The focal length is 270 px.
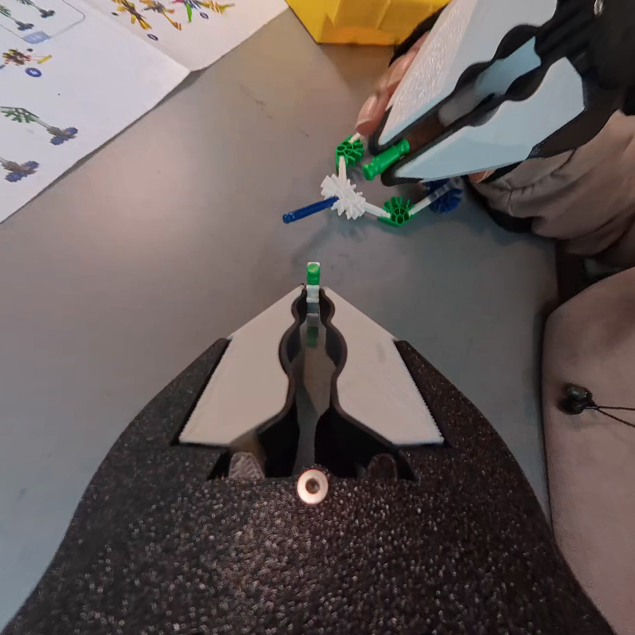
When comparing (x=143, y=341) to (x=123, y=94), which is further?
(x=123, y=94)

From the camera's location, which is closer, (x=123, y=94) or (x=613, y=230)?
(x=123, y=94)

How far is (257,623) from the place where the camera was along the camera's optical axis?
0.122 feet

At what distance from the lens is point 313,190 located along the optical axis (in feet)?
0.68

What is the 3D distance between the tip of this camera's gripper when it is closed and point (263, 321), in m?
0.05

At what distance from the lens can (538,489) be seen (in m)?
0.20

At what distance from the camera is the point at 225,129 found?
19.2cm

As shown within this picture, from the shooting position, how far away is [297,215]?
16.8cm

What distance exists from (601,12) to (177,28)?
0.26 metres

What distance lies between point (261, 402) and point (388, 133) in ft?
0.32

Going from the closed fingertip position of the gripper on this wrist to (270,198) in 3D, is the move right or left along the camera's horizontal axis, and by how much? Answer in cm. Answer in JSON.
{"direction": "left", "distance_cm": 3.3}

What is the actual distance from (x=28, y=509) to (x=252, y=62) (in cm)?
31.9

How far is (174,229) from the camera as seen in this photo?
0.15 meters

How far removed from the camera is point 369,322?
0.349 feet

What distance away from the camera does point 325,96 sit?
0.820ft

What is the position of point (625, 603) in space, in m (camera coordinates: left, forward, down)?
(-0.180, 0.155, 0.166)

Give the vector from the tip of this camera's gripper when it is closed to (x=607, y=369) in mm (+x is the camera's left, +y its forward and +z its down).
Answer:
(-223, 52, 54)

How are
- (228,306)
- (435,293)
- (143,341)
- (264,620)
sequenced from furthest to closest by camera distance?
(435,293), (228,306), (143,341), (264,620)

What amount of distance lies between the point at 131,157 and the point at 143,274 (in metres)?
0.08

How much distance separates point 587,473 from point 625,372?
80mm

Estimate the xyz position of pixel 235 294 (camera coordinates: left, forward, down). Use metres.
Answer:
(0.048, 0.157, -0.014)

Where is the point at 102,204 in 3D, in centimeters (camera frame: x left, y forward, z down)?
(11.6, 14.4, -6.1)

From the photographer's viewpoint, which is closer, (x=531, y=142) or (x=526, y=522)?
(x=526, y=522)

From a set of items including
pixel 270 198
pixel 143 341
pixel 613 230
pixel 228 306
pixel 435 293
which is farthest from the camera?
pixel 613 230

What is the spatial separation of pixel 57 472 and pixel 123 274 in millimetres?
90

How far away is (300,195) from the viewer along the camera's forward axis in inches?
7.86

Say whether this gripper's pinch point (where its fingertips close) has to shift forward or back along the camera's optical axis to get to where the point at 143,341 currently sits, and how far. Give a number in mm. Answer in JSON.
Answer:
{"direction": "back", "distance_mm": 21}
